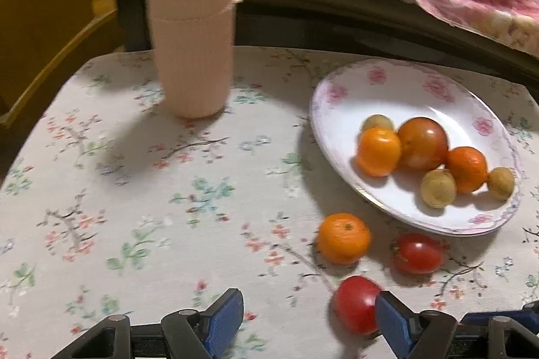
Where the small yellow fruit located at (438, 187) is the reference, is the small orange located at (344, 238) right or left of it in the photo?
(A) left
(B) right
(A) left
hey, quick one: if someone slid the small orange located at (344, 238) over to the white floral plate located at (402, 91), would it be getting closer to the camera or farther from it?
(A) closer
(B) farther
(B) farther
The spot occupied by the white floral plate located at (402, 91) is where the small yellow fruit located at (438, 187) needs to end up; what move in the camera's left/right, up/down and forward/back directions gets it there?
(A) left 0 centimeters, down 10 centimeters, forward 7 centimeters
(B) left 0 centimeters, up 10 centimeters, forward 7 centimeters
(B) left 0 centimeters, up 10 centimeters, forward 7 centimeters
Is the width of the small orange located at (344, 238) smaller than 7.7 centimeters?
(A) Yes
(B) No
(A) Yes
